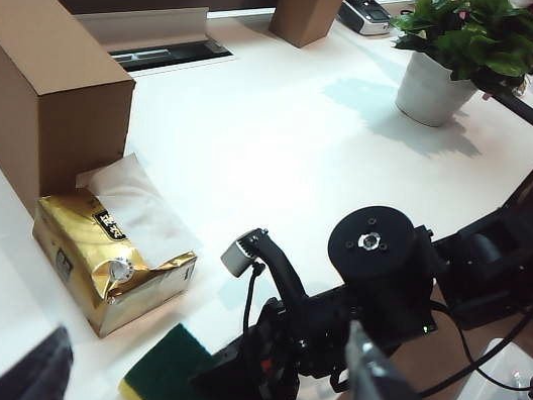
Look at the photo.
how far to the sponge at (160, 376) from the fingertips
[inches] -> 12.8 inches
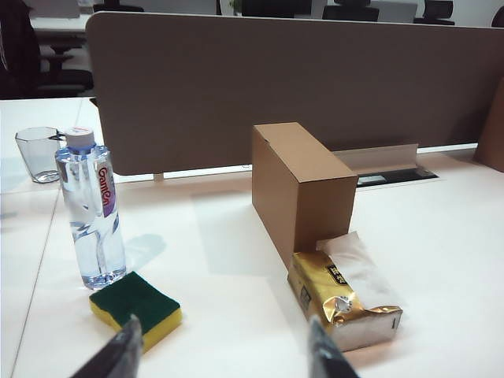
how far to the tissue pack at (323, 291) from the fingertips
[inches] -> 15.4 inches
